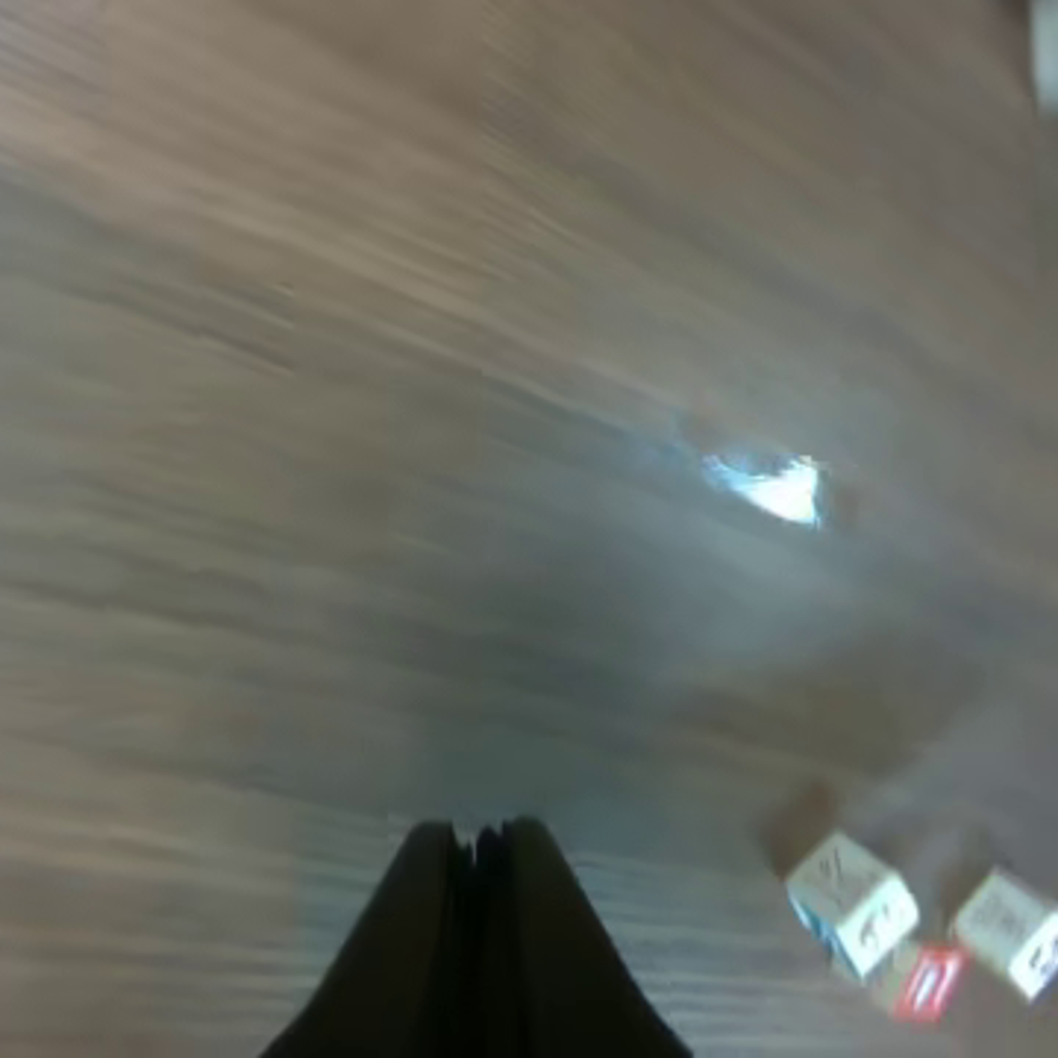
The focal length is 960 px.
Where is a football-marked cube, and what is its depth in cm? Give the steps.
Location: (1015, 927)
Opposite edges: (989, 966), (1044, 897)
Span in the image = √((1044 − 989)² + (966 − 897)²) = 88 px
True span ≈ 3.6 cm
Depth = focal length × true span ÷ span in the image = 960 × 3.6 ÷ 88 = 39.3 cm
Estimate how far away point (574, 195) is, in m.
0.235
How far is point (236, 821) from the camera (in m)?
0.244
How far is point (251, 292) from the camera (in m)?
0.210
